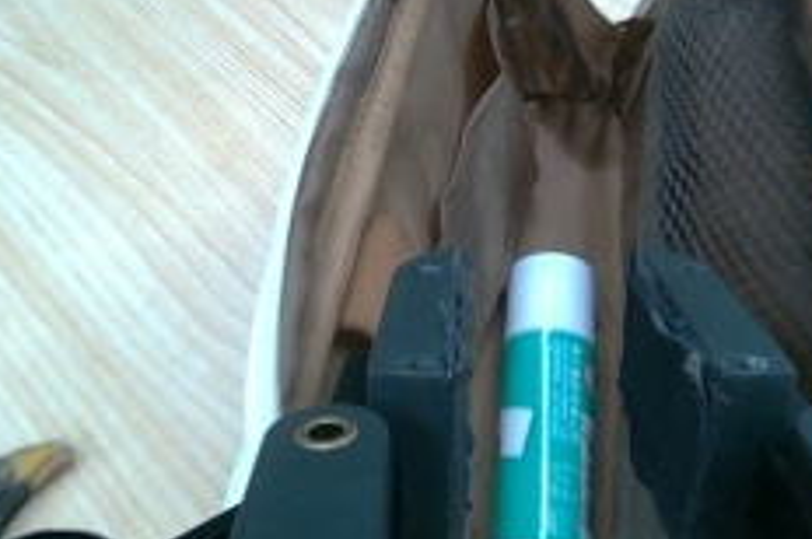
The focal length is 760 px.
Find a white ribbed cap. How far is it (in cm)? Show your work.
Position in the image: (551, 292)
Endpoints: (509, 295), (593, 295)
Span in the image = 593 − 509 = 84 px
True span ≈ 2.3 cm
Distance = focal length × true span ÷ span in the image = 760 × 2.3 ÷ 84 = 20.8 cm
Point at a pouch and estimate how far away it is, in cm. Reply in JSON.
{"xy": [659, 134], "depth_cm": 19.6}
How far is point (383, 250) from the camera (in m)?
0.140
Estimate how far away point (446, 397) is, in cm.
7.5
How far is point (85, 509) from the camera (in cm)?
20.7
